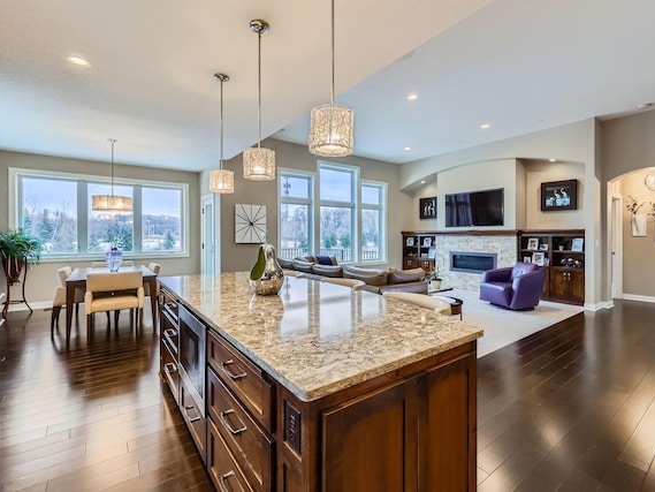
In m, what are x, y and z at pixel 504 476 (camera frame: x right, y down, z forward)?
(0.97, 1.26, 1.77)

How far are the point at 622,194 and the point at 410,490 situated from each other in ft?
27.8

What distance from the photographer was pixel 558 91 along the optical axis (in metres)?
4.63

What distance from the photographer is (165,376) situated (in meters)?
2.73

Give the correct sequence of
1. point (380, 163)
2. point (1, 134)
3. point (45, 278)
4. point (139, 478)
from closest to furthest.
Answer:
point (139, 478)
point (1, 134)
point (45, 278)
point (380, 163)

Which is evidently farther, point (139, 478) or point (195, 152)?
point (195, 152)

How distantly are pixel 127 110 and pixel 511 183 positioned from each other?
707 centimetres

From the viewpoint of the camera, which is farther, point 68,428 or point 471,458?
point 68,428

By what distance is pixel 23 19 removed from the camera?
7.01ft

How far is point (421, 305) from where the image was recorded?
1930 millimetres

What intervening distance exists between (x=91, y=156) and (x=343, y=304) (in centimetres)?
634

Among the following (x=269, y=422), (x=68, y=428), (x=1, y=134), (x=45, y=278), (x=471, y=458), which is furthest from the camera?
(x=45, y=278)

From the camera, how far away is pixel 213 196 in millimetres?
6623

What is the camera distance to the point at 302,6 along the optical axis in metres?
2.04

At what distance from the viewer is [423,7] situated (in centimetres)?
198

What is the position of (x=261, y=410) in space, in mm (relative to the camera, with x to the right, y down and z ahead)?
(-214, 539, 1064)

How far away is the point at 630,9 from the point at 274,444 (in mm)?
4429

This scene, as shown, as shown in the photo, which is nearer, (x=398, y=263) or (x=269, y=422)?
(x=269, y=422)

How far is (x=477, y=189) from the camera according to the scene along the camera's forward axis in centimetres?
758

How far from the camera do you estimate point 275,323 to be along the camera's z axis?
58.0 inches

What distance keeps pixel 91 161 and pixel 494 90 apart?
282 inches

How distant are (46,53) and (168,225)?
4.96 m

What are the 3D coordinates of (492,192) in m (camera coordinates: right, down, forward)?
(3.72, -1.20, 7.29)
